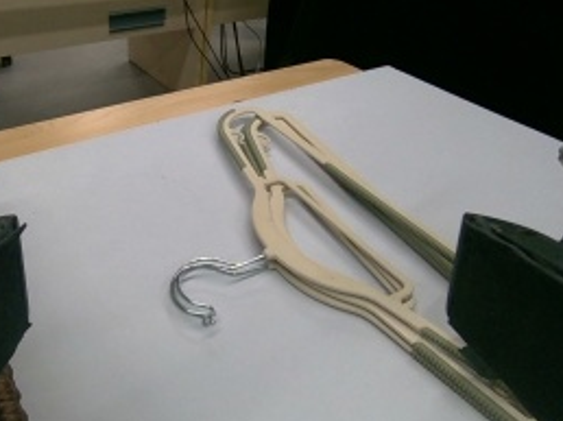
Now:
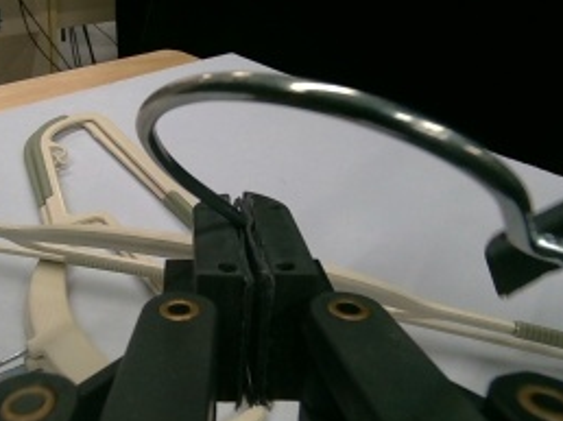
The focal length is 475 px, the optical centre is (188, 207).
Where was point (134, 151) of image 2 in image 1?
[314, 139]
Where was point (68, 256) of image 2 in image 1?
[285, 207]
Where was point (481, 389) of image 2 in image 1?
out of view
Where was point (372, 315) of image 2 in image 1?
on the gripper
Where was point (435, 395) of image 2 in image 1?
on the gripper
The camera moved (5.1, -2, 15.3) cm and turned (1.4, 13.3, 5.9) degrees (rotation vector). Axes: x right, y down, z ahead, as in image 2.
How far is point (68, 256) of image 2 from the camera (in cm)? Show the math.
Same point in image 1: (285, 207)
Lens distortion: small
Without the rotation = (285, 207) rotated by (-1.4, -13.3, -5.9) degrees = (174, 214)
Shift in x = 174 − 68 = 106 px
Pixels from centre = 174 − 188 = -14 px
Depth = (focal length × move right − pixels from centre × move ahead) ÷ shift = (475 × 5.1 − (-14) × 15.3) ÷ 106 = (2422.5 − (-214.2)) ÷ 106 = 2636.7 ÷ 106 = 24.9 cm
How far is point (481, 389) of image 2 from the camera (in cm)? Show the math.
Same point in image 1: out of view, so can't triangulate
Depth by eye ≈ 22.1 cm
